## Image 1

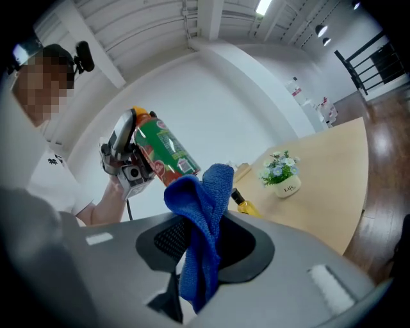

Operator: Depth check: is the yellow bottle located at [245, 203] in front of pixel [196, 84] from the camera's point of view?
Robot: yes
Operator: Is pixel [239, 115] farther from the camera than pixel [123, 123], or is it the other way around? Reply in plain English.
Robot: Pixel [239, 115] sits farther back.
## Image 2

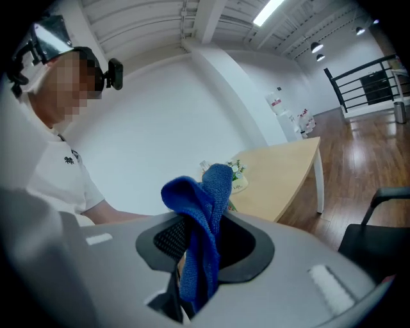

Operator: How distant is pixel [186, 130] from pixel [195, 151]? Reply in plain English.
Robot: About 30.0 centimetres apart.
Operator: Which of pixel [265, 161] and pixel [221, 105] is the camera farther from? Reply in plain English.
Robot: Pixel [221, 105].
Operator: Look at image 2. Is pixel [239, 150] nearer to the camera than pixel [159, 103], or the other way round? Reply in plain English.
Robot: The nearer one is pixel [159, 103].
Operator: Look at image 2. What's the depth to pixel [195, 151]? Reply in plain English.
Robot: 120.3 centimetres or so.
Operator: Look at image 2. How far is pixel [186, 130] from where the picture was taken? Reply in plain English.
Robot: That's 118.2 centimetres.
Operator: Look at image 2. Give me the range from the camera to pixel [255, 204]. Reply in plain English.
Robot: Depth: 39.3 centimetres.
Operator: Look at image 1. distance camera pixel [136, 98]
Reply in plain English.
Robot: The depth is 102.0 centimetres.
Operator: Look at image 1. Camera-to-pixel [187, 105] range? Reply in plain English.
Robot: Roughly 106.8 centimetres from the viewpoint.
